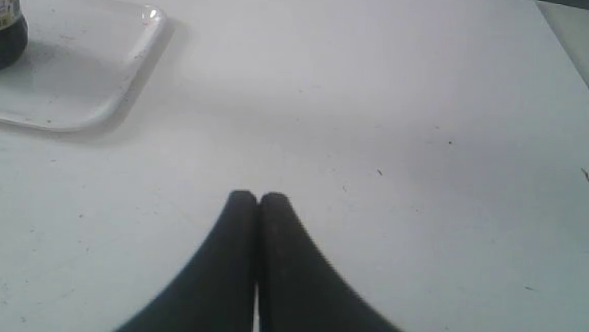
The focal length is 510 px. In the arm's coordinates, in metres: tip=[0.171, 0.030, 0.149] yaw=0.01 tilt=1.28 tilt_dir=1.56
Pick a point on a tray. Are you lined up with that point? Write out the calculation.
Tray: pixel (91, 40)
Where the gripper would land if it went straight down: below the picture
Gap right in the picture ≈ -0.134 m
Gap up in the picture ≈ 0.317 m
Picture right, in the arm's axes = (cos(yaw), sin(yaw)) = (cos(0.01), sin(0.01)) = (1.000, 0.010)
Picture up, in the arm's axes = (-sin(yaw), cos(yaw)) = (-0.010, 1.000)
Move = gap right × picture right + gap up × picture up = -0.134 × (1.000, 0.010) + 0.317 × (-0.010, 1.000) = (-0.137, 0.316) m
Target = tip + move = (0.171, 0.030) + (-0.137, 0.316) = (0.034, 0.346) m
Length of the move = √((-0.137)² + 0.316²) = 0.344 m
Lined up (within 0.02 m)? 0.344 ≥ 0.02, so no
